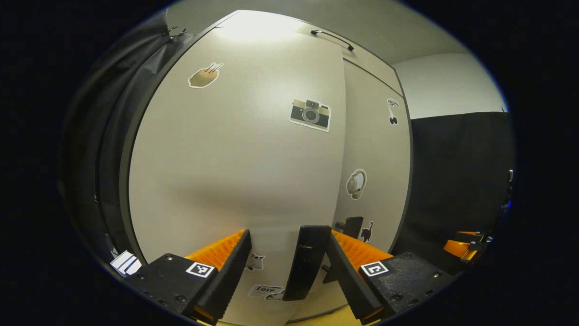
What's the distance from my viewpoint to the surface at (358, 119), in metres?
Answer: 0.217 metres
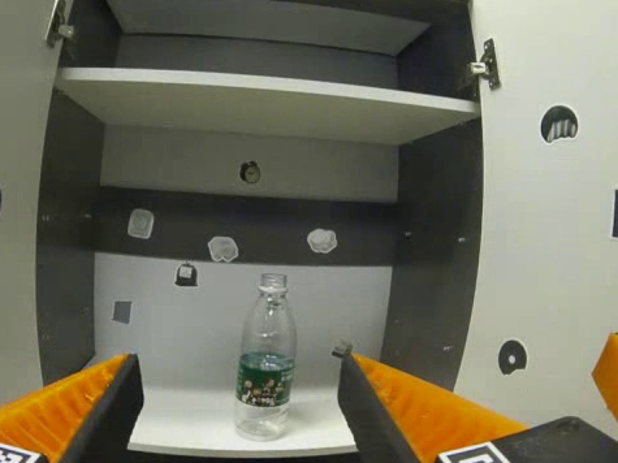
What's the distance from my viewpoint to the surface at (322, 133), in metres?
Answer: 0.582 metres
